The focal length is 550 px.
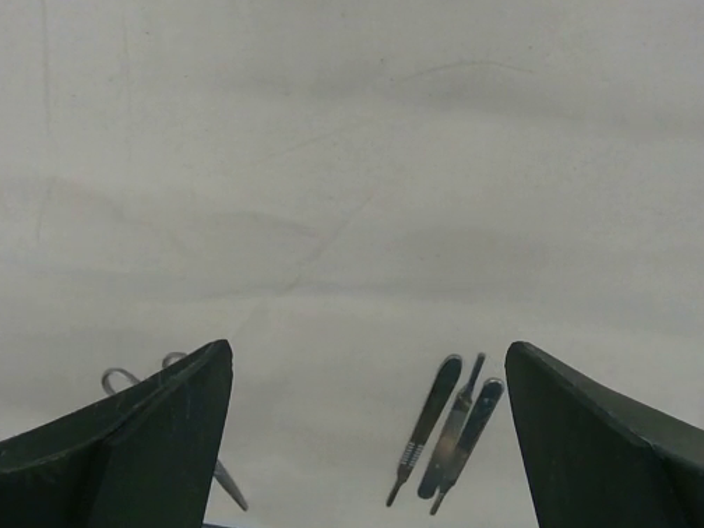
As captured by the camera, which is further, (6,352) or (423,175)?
(6,352)

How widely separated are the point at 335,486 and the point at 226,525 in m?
0.105

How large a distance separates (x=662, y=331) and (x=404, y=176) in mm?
151

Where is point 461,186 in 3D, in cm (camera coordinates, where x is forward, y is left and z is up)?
(24.6, -4.9, 3.5)

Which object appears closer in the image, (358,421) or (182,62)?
(182,62)

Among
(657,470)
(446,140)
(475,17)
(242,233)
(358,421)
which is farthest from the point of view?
(358,421)

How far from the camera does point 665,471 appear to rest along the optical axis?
6.5 centimetres

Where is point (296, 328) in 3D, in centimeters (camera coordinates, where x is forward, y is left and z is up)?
(30.1, 3.0, -3.6)

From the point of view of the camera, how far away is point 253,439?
0.351m

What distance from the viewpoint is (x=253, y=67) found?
235 millimetres

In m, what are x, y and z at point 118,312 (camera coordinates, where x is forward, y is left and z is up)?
(0.316, 0.133, -0.028)

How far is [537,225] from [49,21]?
23.0cm

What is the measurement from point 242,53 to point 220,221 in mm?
81

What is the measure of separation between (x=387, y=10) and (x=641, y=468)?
0.194 meters

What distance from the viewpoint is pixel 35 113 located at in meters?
0.262

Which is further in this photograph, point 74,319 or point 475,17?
point 74,319

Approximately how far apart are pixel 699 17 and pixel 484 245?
4.75 inches

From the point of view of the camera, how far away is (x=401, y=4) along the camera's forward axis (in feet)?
0.703

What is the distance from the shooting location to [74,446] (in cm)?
7.7

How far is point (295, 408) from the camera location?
33.2cm

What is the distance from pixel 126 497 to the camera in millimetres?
85

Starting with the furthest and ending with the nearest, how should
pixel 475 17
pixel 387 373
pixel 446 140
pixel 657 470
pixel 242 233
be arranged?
pixel 387 373
pixel 242 233
pixel 446 140
pixel 475 17
pixel 657 470

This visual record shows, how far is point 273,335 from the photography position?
12.05 inches
